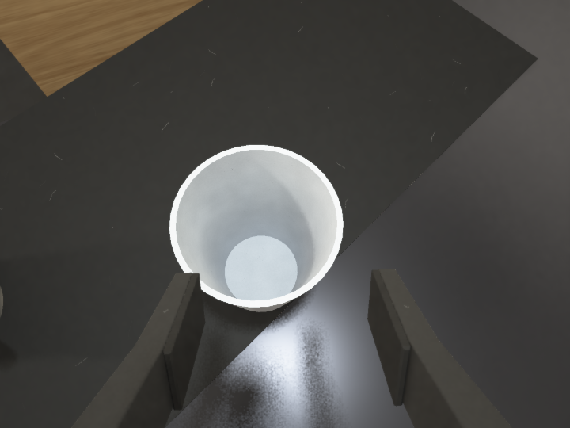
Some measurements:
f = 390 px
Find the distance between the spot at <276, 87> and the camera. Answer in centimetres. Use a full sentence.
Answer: The z-distance from the camera to the spot at <276, 87> is 36.6 cm.
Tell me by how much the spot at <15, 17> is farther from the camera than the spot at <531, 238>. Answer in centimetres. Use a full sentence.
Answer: Measured from the camera, the spot at <15, 17> sits behind the spot at <531, 238> by 23.4 cm.
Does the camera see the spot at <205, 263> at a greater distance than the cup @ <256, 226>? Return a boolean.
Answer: false
